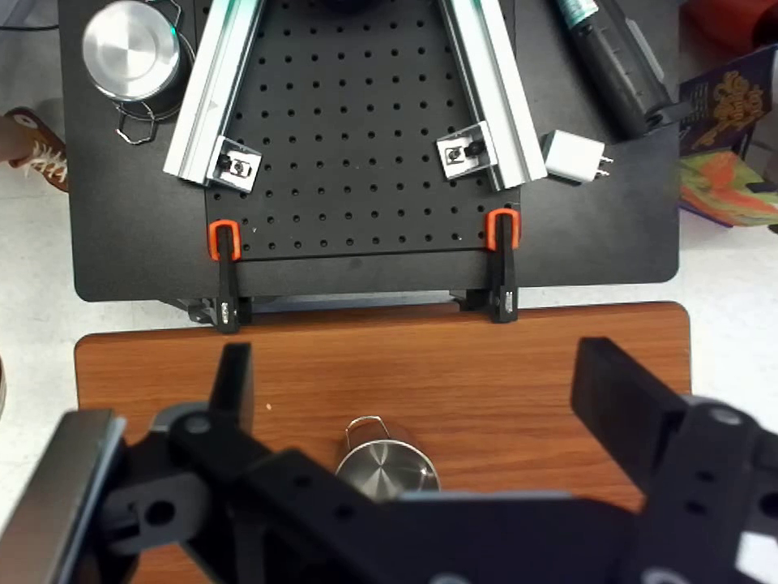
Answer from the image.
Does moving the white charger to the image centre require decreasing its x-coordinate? yes
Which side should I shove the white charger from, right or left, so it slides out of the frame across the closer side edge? left
